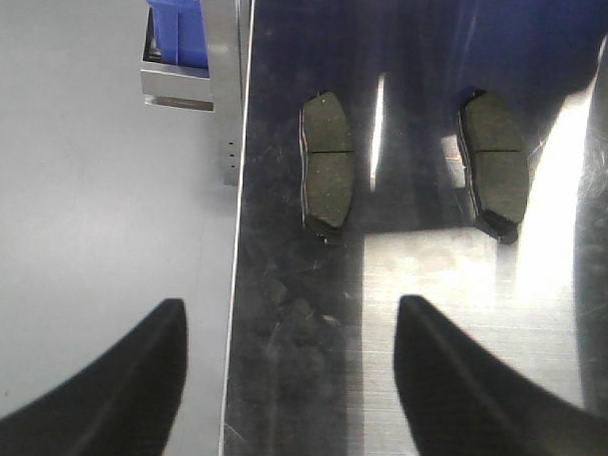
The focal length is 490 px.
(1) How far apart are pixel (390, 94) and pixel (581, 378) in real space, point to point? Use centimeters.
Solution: 21 cm.
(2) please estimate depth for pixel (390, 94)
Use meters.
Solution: 0.35 m.
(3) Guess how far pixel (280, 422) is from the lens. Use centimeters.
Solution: 27 cm.
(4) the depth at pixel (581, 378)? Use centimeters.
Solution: 29 cm.
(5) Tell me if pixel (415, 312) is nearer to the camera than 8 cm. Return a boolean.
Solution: False
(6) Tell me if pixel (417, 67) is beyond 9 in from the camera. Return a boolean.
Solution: True
